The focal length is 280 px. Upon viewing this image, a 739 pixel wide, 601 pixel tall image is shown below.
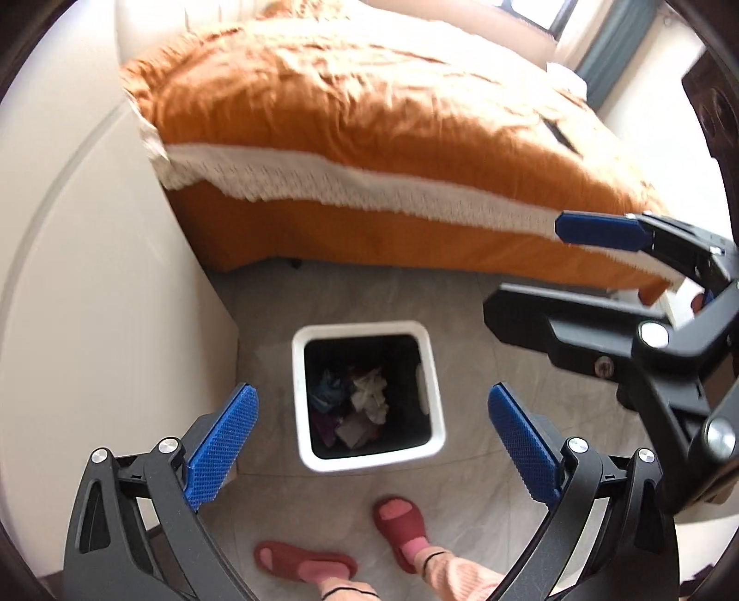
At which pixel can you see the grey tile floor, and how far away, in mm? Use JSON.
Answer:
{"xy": [467, 324], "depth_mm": 809}

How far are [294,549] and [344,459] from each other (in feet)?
1.359

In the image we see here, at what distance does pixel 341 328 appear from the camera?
1.368ft

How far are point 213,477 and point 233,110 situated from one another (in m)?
0.423

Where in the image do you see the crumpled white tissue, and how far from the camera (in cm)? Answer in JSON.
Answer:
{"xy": [370, 398], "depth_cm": 54.6}

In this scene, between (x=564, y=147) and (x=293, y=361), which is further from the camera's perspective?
(x=564, y=147)

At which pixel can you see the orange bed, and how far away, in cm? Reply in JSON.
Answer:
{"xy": [370, 130], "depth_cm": 35.3}

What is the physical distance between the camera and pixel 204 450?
6.6 cm

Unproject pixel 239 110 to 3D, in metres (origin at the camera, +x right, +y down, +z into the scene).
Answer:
(-0.180, -0.277, 0.294)

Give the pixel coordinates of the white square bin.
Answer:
(367, 456)

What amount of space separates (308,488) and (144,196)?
2.113 ft

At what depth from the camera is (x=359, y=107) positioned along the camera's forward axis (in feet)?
1.125

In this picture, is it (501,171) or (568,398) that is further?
(568,398)

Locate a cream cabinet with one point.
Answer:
[93, 301]

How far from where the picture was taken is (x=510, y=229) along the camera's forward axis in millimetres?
525

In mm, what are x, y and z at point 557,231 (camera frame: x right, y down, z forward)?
(108, -45, 134)

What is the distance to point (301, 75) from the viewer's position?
12.46 inches

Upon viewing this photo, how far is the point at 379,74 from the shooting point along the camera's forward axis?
39.0cm

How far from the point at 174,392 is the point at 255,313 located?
456 millimetres

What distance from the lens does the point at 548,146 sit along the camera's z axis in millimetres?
414

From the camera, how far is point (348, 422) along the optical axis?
554mm

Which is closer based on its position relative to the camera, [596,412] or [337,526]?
[337,526]
